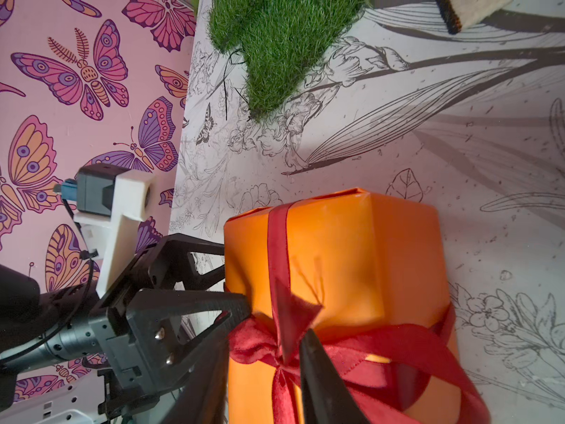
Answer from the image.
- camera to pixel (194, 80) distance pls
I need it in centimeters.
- 55.2 cm
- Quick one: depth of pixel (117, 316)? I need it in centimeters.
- 15.4 cm
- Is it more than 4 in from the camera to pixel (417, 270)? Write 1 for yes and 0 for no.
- 1
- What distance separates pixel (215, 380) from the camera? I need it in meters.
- 0.072 m
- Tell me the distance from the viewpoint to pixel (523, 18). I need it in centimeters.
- 17.3 cm
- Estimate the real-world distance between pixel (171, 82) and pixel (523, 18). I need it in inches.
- 27.2 in
